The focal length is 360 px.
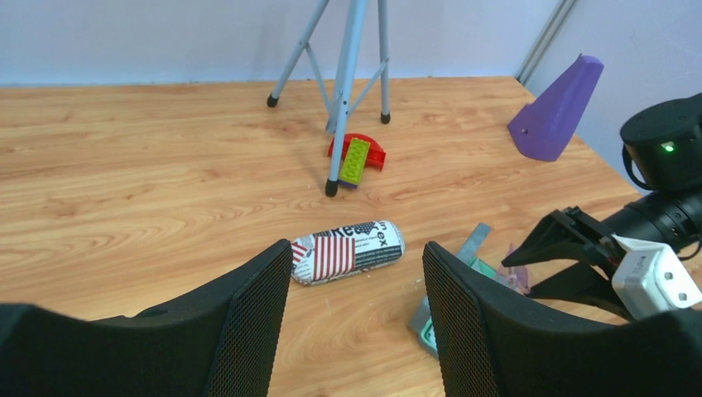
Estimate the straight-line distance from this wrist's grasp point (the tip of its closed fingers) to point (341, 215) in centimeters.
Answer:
38.8

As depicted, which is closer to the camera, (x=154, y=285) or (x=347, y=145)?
(x=154, y=285)

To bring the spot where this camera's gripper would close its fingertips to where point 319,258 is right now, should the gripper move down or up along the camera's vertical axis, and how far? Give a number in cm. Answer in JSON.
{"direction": "down", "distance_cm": 5.1}

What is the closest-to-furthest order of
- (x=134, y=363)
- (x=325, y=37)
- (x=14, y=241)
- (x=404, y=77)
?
(x=134, y=363)
(x=14, y=241)
(x=325, y=37)
(x=404, y=77)

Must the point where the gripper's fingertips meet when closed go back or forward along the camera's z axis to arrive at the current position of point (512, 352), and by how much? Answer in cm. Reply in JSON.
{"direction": "back", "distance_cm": 8.7}

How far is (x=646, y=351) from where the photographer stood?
3.8cm

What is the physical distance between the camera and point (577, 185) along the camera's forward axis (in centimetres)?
71.3

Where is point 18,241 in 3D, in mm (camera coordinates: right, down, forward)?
(-393, 45, 410)

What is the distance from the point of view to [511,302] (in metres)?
0.083

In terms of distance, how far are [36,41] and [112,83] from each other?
0.108 meters

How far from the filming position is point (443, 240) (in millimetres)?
547

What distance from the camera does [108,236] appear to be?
17.20 inches

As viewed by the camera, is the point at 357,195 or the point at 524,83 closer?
the point at 357,195

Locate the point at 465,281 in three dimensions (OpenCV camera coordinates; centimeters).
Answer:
(2.9, 2.2, 9.7)

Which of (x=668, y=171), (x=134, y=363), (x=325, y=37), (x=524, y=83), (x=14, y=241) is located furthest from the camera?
(x=524, y=83)

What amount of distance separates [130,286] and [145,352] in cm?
42.9

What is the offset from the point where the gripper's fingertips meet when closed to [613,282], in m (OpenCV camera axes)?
(0.198, 0.044, 0.124)

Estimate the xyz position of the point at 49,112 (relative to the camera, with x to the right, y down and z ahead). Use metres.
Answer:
(-0.477, -0.140, 0.547)

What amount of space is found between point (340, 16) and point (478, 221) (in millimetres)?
479

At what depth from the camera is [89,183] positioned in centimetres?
48.0

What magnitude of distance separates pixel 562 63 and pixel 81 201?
41.61 inches

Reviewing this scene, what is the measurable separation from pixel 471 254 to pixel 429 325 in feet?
0.327

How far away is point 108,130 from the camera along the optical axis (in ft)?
1.801

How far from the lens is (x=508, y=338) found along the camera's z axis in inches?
2.50

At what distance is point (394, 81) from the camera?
83.1cm

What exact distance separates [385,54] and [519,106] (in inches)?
18.70

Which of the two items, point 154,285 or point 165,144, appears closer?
point 154,285
